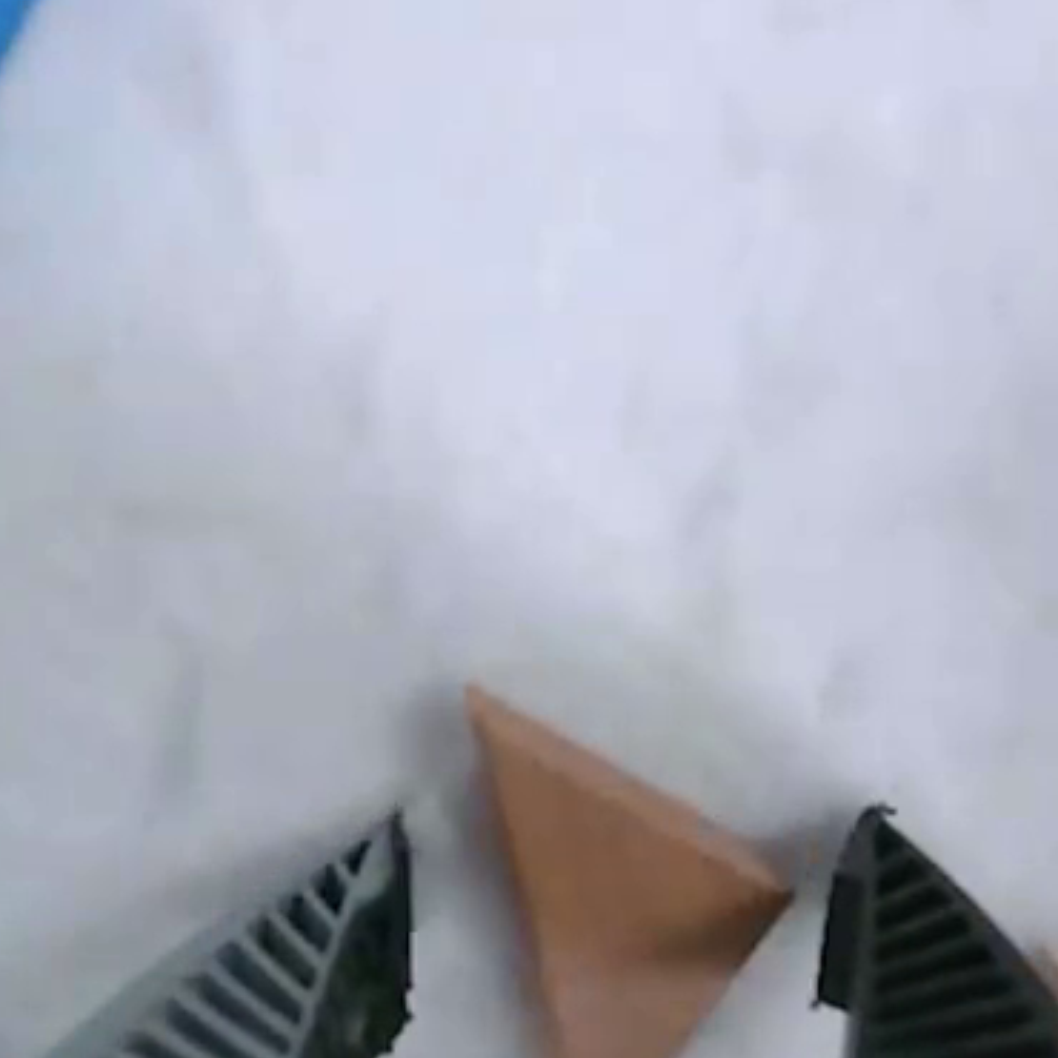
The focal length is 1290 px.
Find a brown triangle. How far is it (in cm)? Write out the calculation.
Position in the image: (647, 905)
Endpoints: (529, 931), (770, 872)
Apparent span = √((770 − 529)² + (931 − 872)²) = 248 px
Actual span ≈ 2.2 cm
Depth = focal length × actual span / apparent span = 1290 × 2.2 / 248 = 11.4 cm
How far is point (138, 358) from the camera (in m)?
0.102
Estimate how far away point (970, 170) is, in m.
0.103
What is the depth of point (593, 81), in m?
0.099
